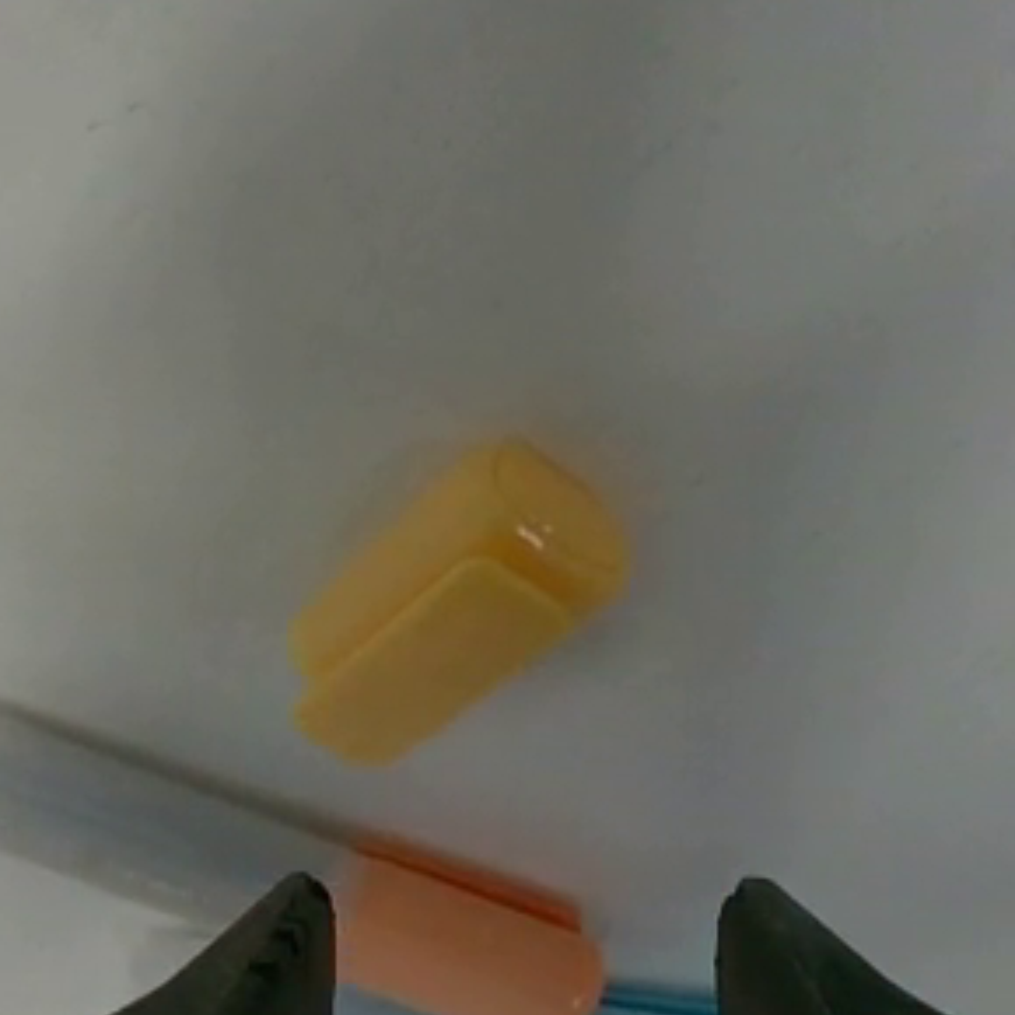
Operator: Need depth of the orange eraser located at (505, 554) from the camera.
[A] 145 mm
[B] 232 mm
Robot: [A] 145 mm
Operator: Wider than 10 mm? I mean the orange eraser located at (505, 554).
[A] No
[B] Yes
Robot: [B] Yes
